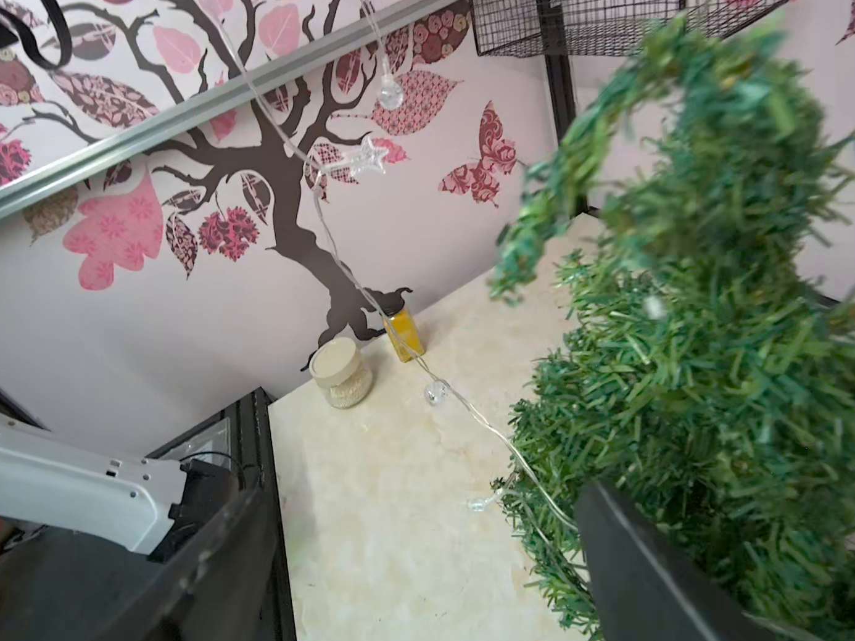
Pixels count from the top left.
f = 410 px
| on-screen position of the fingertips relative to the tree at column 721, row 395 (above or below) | below |
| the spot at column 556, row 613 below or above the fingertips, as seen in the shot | below |
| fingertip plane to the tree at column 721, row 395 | 5.6 cm |
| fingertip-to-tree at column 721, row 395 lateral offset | right by 10.8 cm |
